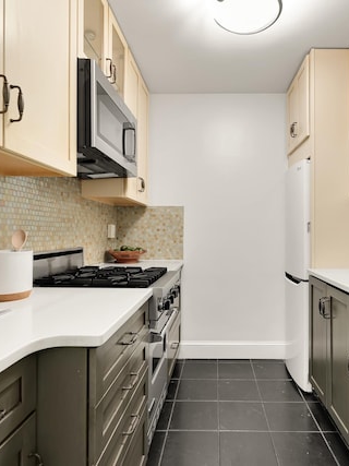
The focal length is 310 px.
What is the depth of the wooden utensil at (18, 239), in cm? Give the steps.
Edges: (18, 229), (18, 250)
Real span ≈ 9.2 cm
Apparent span = 250 − 229 = 21 px
Depth = focal length × real span / apparent span = 310 × 9.2 / 21 = 135.8 cm
